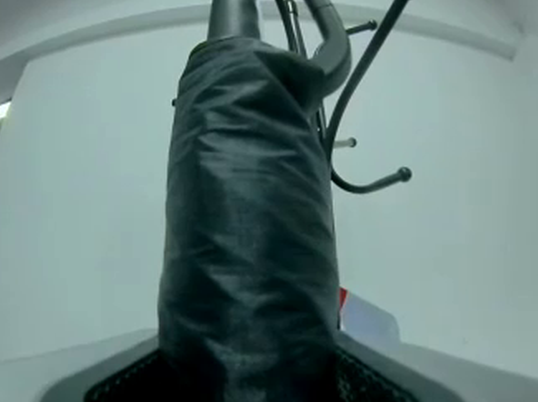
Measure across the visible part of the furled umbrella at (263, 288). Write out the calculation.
Real size ≈ 6.5 cm
Endpoints: (160, 284), (337, 291)
Size in the image = √((337 − 160)² + (291 − 284)²) = 177 px
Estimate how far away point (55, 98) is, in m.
0.78
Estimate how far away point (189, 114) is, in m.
0.10
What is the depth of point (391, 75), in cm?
77.9
